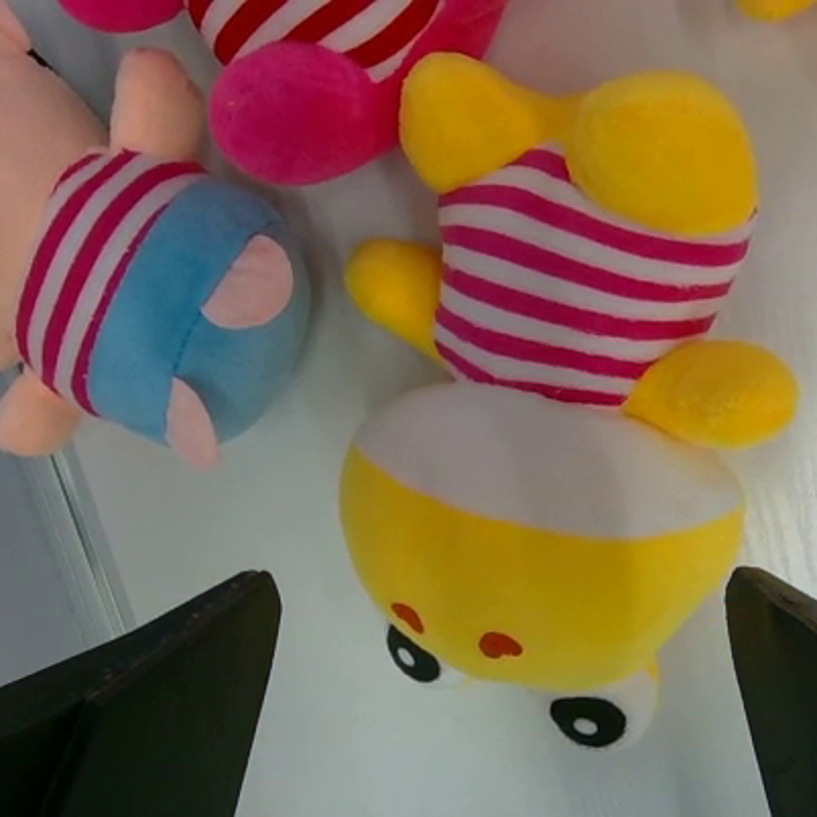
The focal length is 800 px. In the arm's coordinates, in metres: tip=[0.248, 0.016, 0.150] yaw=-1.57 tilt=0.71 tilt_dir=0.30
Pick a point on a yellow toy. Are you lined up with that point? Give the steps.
Yellow toy: pixel (545, 509)
Where the gripper would land if lowered straight down: (553, 524)
Error right in the image ≈ -0.003 m
Error up in the image ≈ 0.004 m
Image right, in the arm's axes = (cos(yaw), sin(yaw)) = (cos(-1.57), sin(-1.57)) = (0.001, -1.000)
Image up, in the arm's axes = (-sin(yaw), cos(yaw)) = (1.000, 0.001)
Move = error right · image right + error up · image up = -0.003 · (0.001, -1.000) + 0.004 · (1.000, 0.001) = (0.004, 0.003) m
New position = tip + move = (0.248, 0.016) + (0.004, 0.003) = (0.252, 0.019) m
Distance to move = √(0.004² + 0.003²) = 0.005 m
Lined up (within 0.02 m)? 0.005 < 0.02, so yes
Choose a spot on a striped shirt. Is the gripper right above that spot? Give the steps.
Striped shirt: pixel (568, 299)
Where the gripper would land if lowered straight down: (553, 524)
Error right in the image ≈ 0.000 m
Error up in the image ≈ 0.056 m
Image right, in the arm's axes = (cos(yaw), sin(yaw)) = (cos(-1.57), sin(-1.57)) = (0.001, -1.000)
Image up, in the arm's axes = (-sin(yaw), cos(yaw)) = (1.000, 0.001)
Move = error right · image right + error up · image up = 0.000 · (0.001, -1.000) + 0.056 · (1.000, 0.001) = (0.056, 0.000) m
New position = tip + move = (0.248, 0.016) + (0.056, 0.000) = (0.304, 0.016) m
Distance to move = √(0.056² + 0.000²) = 0.056 m
Lined up (within 0.02 m)? 0.056 ≥ 0.02, so no
